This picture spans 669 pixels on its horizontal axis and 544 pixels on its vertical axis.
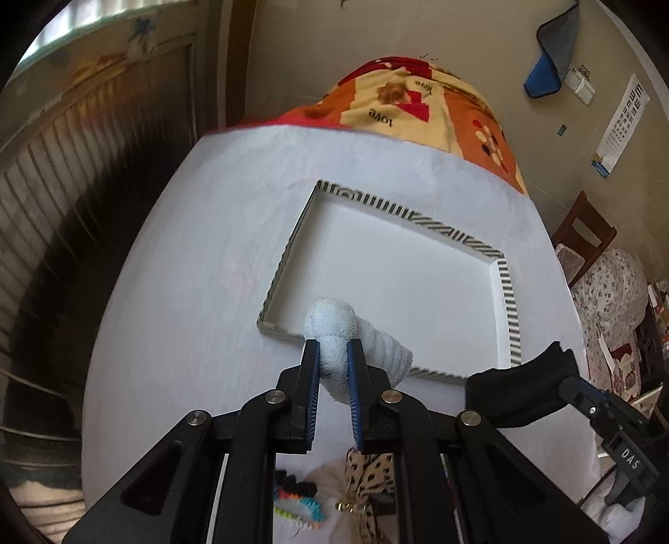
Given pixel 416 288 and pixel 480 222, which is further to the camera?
pixel 480 222

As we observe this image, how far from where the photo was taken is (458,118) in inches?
19.46

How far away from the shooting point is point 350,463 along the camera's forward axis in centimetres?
18.8

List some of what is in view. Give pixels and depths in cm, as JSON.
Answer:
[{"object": "soft white scrunchie", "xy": [335, 335], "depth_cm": 12.3}, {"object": "striped tray", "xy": [512, 306], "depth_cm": 31.9}]

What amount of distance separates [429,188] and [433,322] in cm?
23.9

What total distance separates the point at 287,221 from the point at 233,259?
92 mm

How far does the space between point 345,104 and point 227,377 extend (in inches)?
20.55

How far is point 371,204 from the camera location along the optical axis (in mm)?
361

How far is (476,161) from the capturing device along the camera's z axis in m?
0.45

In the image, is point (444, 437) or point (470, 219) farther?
point (470, 219)

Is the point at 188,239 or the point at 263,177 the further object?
the point at 263,177

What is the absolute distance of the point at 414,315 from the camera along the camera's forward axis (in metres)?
0.31

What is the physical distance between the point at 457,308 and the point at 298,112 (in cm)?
42.0

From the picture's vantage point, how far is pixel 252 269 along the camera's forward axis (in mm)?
293

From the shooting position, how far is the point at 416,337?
29.5 cm

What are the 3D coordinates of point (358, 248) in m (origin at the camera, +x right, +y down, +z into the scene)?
(0.031, -0.043, 0.343)

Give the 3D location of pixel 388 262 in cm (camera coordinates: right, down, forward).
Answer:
(7.2, -2.5, 34.3)

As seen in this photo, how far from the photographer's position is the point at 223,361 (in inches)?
9.14
